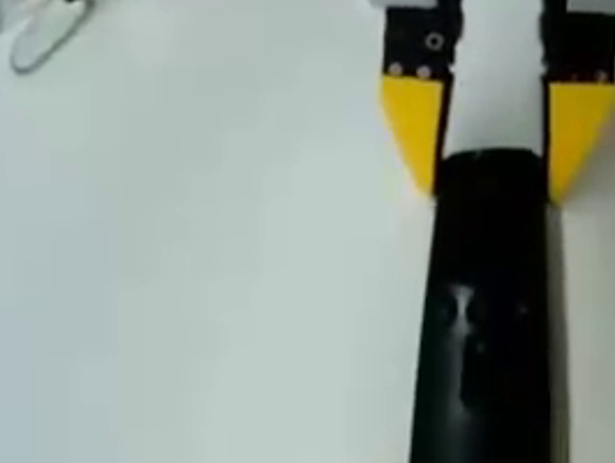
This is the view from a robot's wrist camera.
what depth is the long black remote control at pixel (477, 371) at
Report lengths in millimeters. Approximately 119 millimeters
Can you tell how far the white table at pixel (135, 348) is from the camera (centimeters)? Approximately 19.3 centimeters
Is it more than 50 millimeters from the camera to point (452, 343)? Yes
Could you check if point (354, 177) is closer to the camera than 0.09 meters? No
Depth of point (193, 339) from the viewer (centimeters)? Approximately 18.5 centimeters
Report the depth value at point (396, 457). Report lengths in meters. Approximately 0.133 meters
